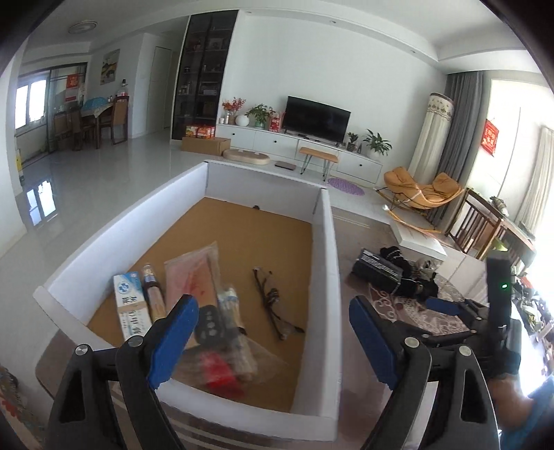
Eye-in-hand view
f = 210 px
[request] nearer the camera? the spot at pixel 153,351 or the spot at pixel 289,172
[reply] The spot at pixel 153,351.
[request] Quick one: the spot at pixel 454,235 or the spot at pixel 201,151, which is farther out from the camera?
[reply] Probably the spot at pixel 201,151.
[request] Give me the direct distance from the spot at pixel 153,351 to the spot at pixel 289,172. No need to be exact.
[reply] Best guess: 9 feet.
[request] Distance of the spot at pixel 210,118 from the lens? No need to be exact.
[reply] 9 feet, roughly.
